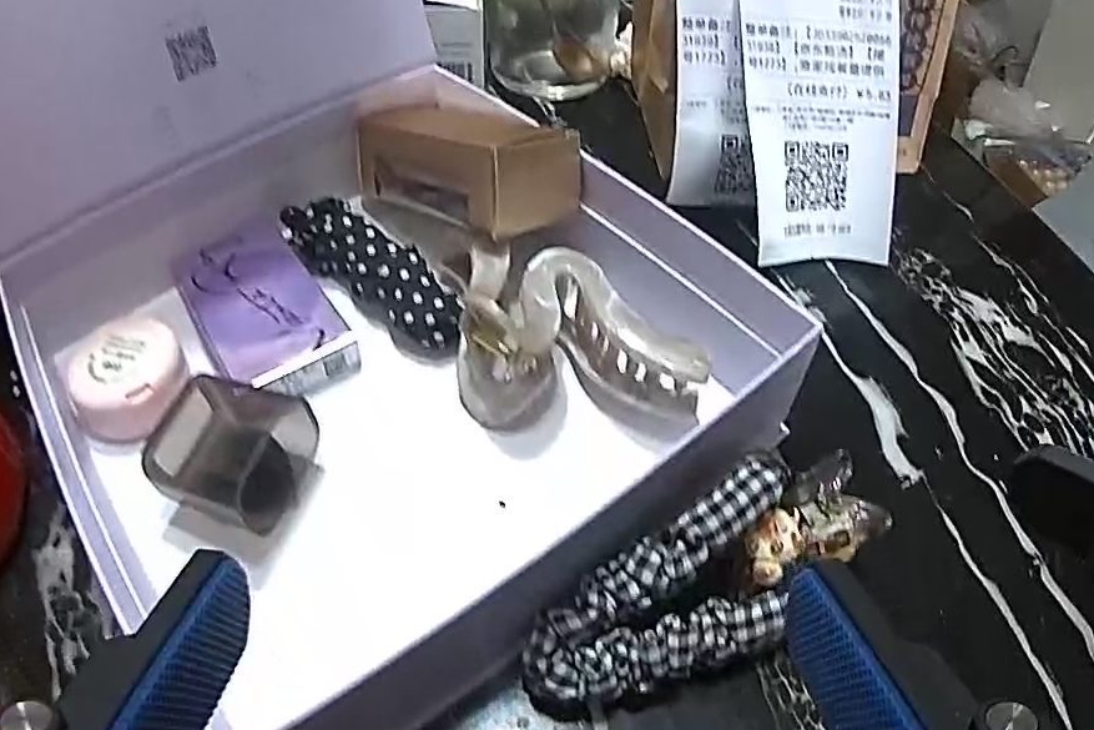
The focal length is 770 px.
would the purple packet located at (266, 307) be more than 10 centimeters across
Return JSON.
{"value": false}
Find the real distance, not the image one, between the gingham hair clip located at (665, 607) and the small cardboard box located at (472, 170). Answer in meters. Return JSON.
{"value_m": 0.167}
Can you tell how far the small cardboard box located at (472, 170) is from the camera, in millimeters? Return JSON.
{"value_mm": 278}
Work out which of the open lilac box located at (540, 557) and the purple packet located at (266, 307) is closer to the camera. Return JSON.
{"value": "open lilac box"}
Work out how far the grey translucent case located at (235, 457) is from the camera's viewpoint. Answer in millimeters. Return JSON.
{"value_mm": 223}
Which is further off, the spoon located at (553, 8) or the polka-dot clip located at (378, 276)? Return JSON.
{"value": "spoon"}
